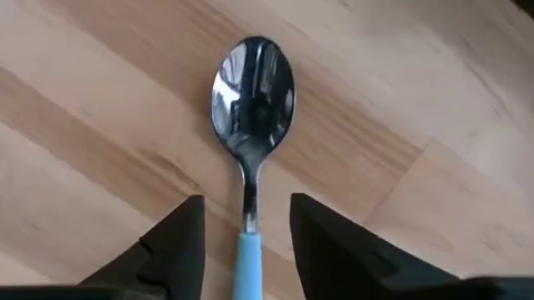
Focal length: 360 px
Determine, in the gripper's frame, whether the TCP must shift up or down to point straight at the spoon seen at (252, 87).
Up.
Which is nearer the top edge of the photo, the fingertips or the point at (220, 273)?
The fingertips.
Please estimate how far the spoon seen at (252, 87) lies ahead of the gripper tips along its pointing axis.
About 3.5 centimetres.
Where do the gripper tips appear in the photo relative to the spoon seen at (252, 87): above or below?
Below.
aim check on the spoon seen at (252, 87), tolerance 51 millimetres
yep
